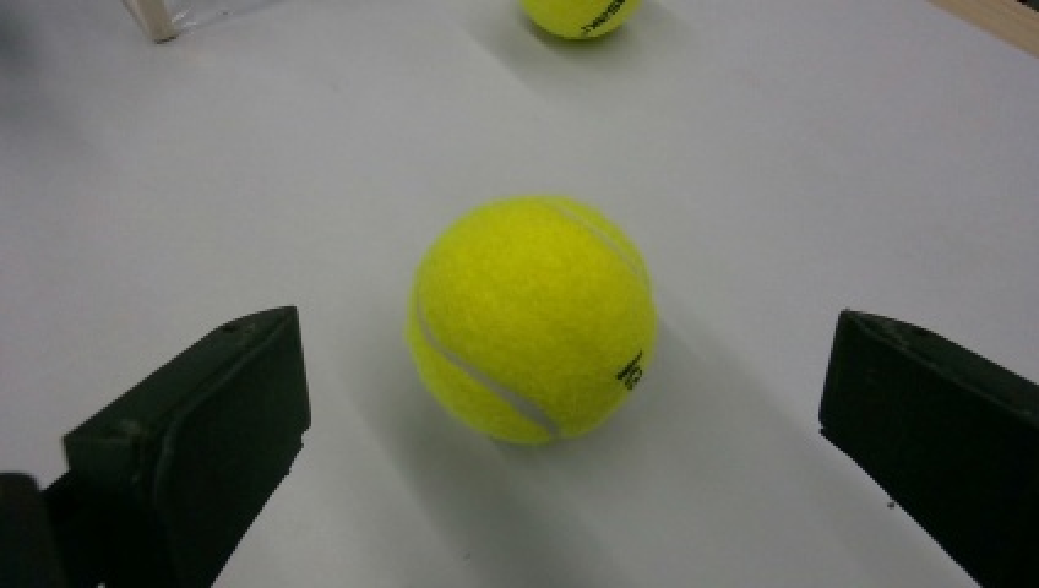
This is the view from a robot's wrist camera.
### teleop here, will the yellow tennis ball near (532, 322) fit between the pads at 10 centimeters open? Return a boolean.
True

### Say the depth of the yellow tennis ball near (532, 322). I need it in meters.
The yellow tennis ball near (532, 322) sits about 0.114 meters away.

